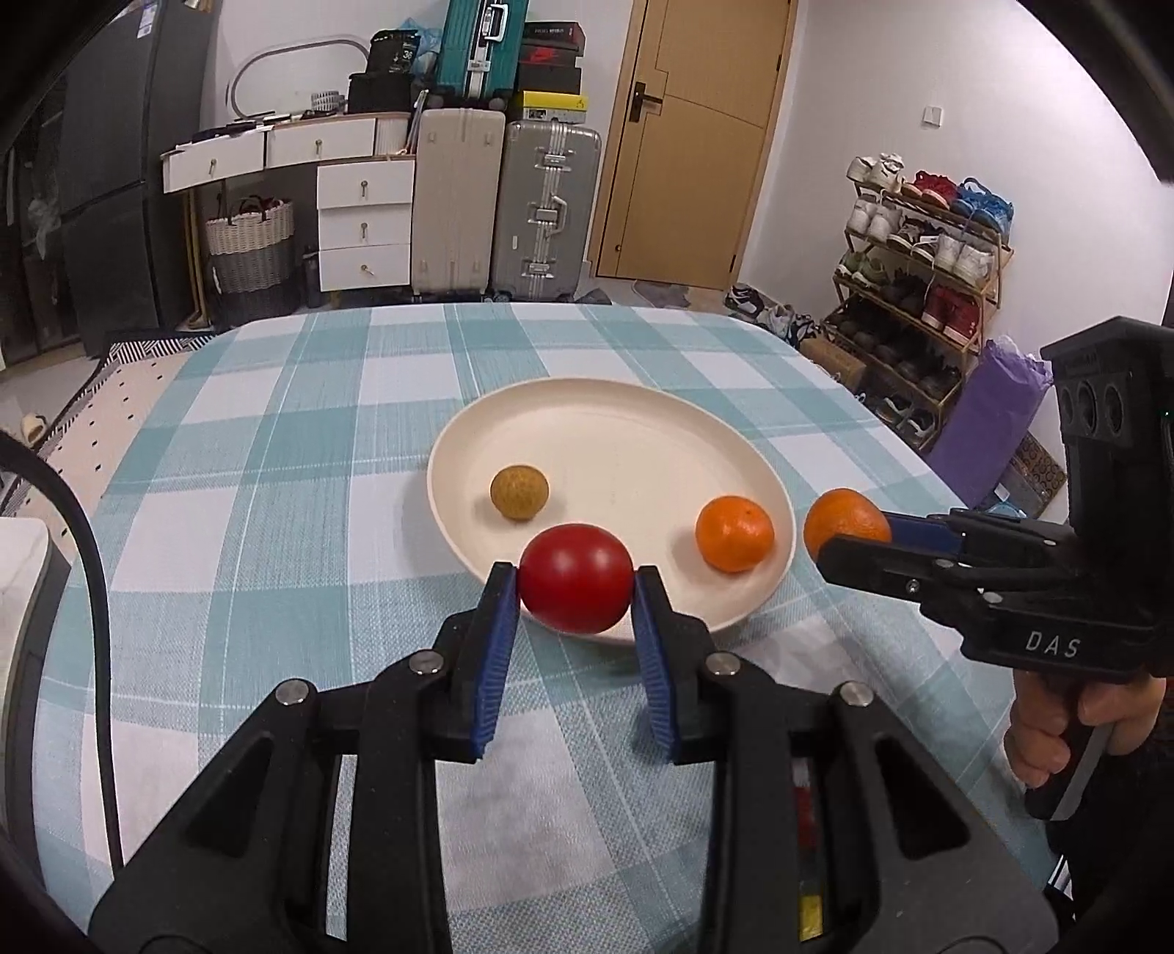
Input: Suppose a person claims the red tomato near (577, 577) is closer to the lens than the orange near (735, 531). Is that person right or wrong?
Output: right
Input: If I want to set a napkin beside the small speckled tan fruit near (519, 492) on the side away from the orange near (735, 531), which side of the small speckled tan fruit near (519, 492) is that in the image, right or left?
Output: left
Input: Turn this photo 90° to the right: does the orange near (735, 531) end up above or below the small speckled tan fruit near (519, 492)?
Output: below
